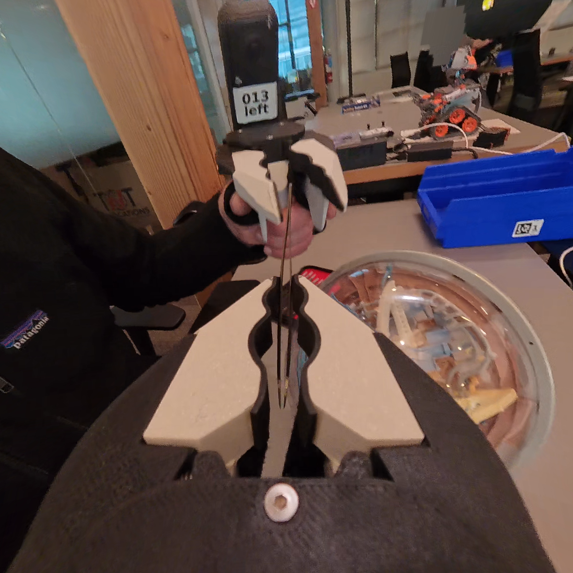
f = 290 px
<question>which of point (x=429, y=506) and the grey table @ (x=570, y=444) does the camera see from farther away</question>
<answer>That would be the grey table @ (x=570, y=444).</answer>
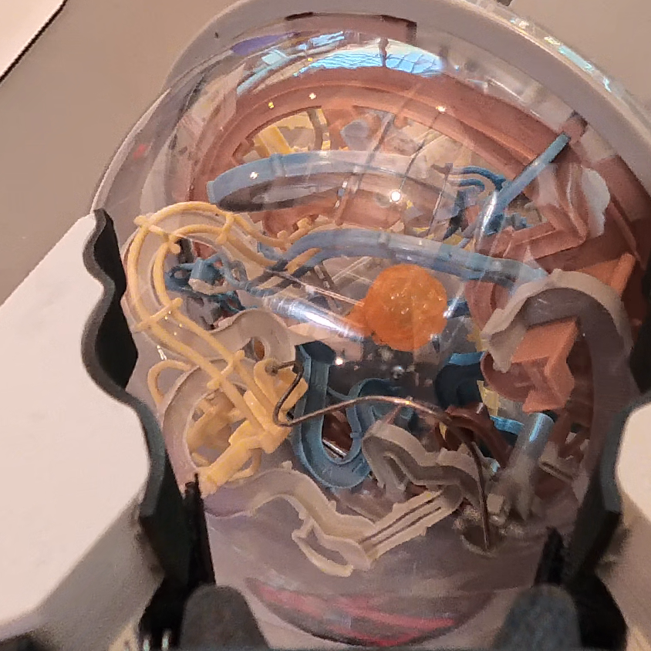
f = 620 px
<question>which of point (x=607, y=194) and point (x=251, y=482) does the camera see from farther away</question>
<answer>That would be point (x=251, y=482).</answer>
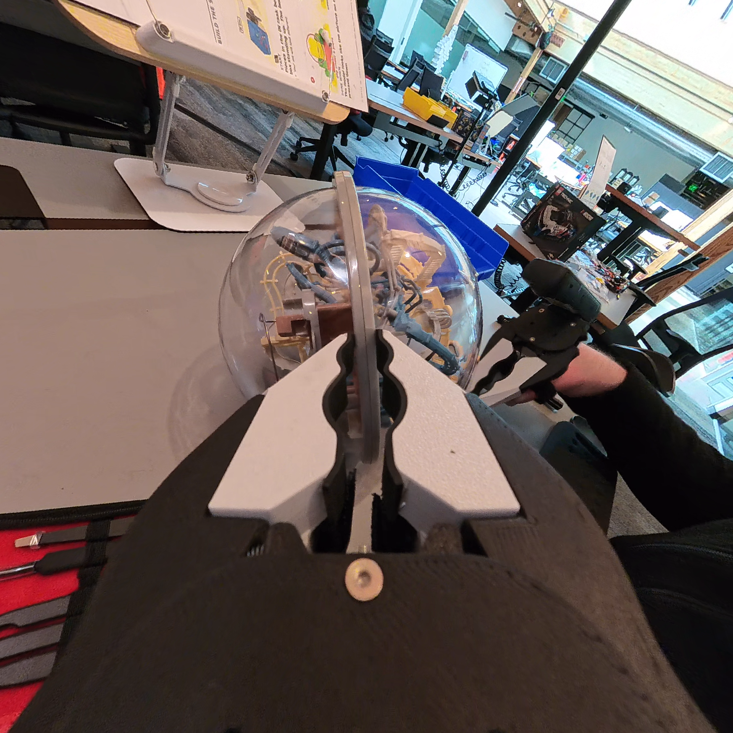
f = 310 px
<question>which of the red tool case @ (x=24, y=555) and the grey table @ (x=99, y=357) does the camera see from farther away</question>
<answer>That would be the grey table.</answer>
